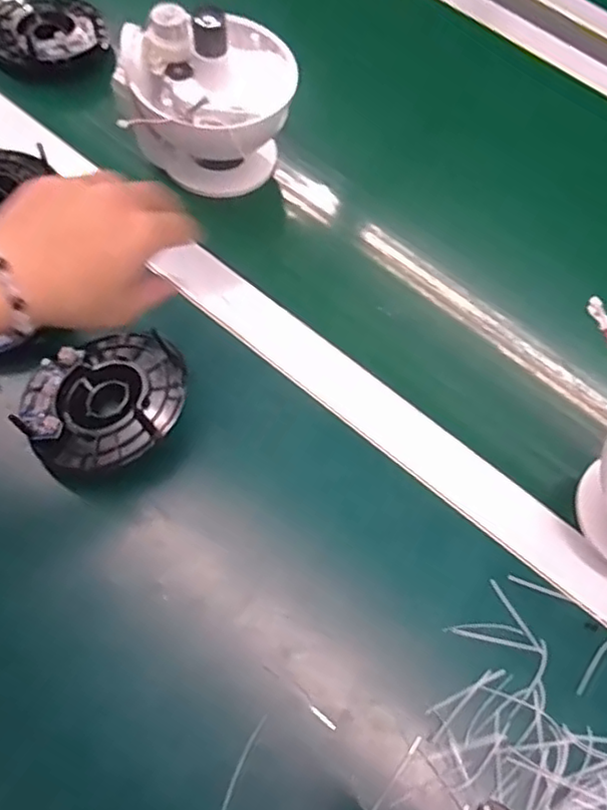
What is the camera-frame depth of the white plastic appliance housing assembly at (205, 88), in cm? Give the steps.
Edges: (205, 9), (205, 197)
True size across the line of sight ≈ 14.1 cm
Size in pixels = 197 - 9 = 188 px
Focal length ≈ 640 px
Depth = focal length * true size / size in pixels = 640 * 14.1 / 188 = 48.0 cm
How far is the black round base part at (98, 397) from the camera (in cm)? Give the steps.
Edges: (32, 452), (174, 347)
True size across the line of sight ≈ 10.8 cm
Size in pixels = sqrt((174 - 32)^2 + (452 - 347)^2) = 177 px
Depth = focal length * true size / size in pixels = 640 * 10.8 / 177 = 39.1 cm
